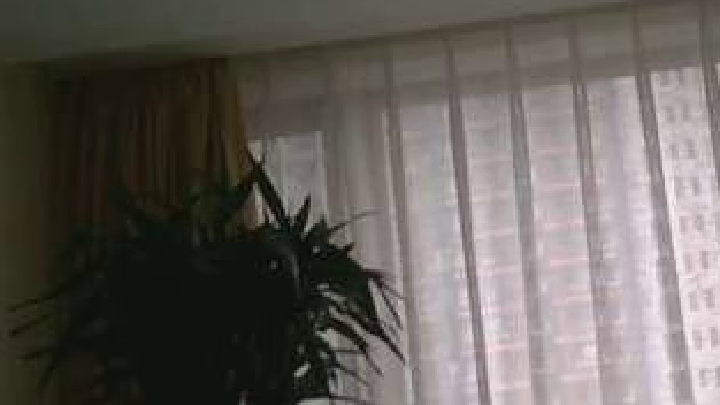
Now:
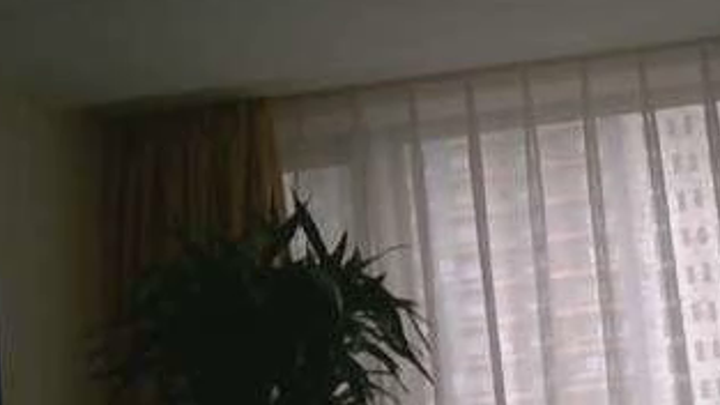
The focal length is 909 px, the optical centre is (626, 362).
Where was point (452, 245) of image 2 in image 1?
[433, 222]
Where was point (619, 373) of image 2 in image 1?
[615, 361]
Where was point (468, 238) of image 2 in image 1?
[450, 215]
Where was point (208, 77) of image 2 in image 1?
[164, 32]
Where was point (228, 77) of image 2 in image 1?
[186, 33]
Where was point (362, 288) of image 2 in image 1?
[326, 259]
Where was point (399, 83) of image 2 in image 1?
[374, 44]
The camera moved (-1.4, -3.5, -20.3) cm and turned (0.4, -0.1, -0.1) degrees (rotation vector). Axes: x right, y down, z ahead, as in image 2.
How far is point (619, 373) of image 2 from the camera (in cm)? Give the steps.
Same point in image 1: (615, 361)
Lens distortion: small
With the camera's turn undone = (615, 361) rotated by (-0.4, 0.1, 0.1) degrees = (617, 367)
Parallax in y = 367 - 373 = -6 px, too small to triangulate
Estimated depth ≈ 280.6 cm
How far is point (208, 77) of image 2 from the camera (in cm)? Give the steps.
Same point in image 1: (164, 32)
Lens distortion: small
With the camera's turn undone = (164, 32) rotated by (-0.4, 0.1, 0.1) degrees = (168, 39)
Parallax in x = 168 - 208 = -40 px
Pixels from centre = 168 - 626 = -458 px
Depth = (focal length * move right - pixels from centre * move ahead) / parallax = (909 * (-1.4) - (-458) * (-20.3)) / (-40) = (-1272.6 - 9297.4) / (-40) = -10570 / (-40) = 264.2 cm
